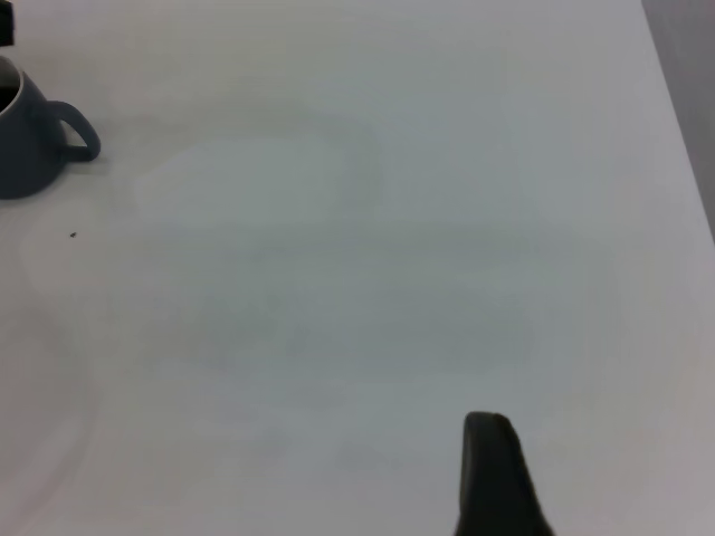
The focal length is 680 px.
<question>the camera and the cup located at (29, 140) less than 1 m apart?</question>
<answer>yep</answer>
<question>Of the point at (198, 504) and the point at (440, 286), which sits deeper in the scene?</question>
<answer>I'd go with the point at (440, 286).</answer>
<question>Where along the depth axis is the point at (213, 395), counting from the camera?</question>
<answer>Roughly 0.483 m from the viewpoint.</answer>
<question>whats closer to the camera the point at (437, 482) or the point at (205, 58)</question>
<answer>Pretty sure it's the point at (437, 482).</answer>
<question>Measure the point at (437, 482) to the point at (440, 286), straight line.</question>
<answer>0.149 m or so.</answer>
